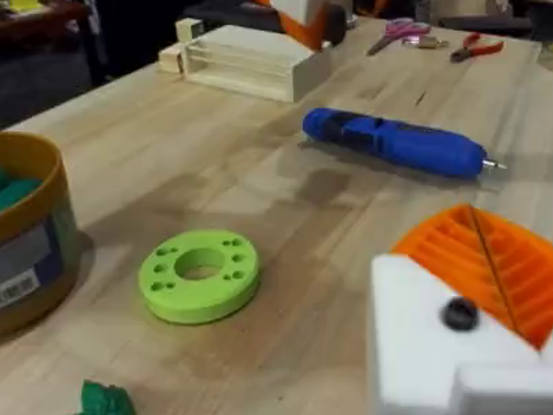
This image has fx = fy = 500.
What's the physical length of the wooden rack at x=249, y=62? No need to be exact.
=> 9 inches.
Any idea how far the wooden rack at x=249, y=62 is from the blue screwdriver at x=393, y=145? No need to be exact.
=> 11 inches.
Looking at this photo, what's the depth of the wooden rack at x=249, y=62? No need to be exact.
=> 27 inches.
